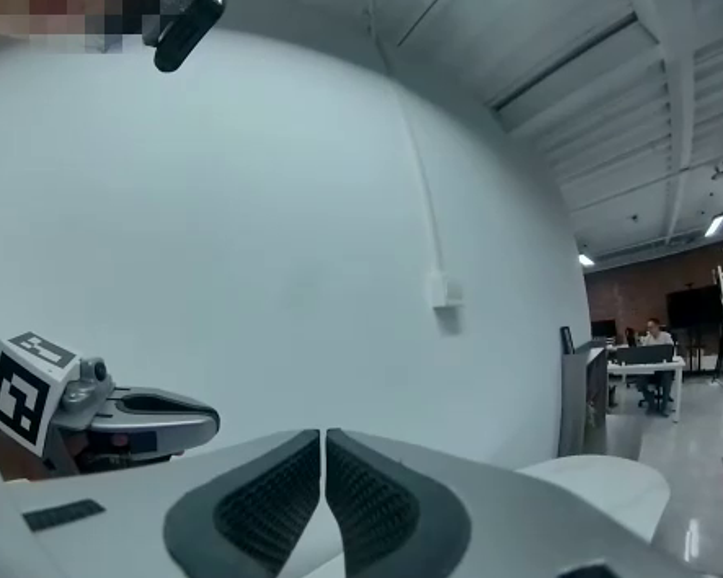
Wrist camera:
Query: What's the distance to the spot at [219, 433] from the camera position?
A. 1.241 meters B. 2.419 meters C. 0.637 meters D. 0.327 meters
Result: D
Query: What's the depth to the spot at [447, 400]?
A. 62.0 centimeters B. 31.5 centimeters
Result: A
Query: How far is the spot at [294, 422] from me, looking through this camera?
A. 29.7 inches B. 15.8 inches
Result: B
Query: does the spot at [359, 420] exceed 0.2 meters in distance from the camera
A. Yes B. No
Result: A
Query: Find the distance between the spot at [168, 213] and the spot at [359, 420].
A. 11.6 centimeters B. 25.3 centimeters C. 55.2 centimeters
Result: C
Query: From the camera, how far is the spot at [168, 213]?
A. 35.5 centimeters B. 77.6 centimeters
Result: A
